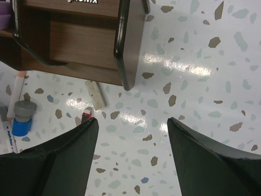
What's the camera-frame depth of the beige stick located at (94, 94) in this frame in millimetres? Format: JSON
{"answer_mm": 280}
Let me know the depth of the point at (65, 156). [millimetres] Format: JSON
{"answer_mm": 79}
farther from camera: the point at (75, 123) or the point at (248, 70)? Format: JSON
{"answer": "point at (75, 123)"}
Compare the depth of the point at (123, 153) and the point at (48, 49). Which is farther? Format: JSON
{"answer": "point at (123, 153)"}
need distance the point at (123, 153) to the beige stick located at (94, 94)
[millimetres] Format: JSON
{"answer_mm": 125}
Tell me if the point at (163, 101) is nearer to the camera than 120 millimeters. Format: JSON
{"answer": false}
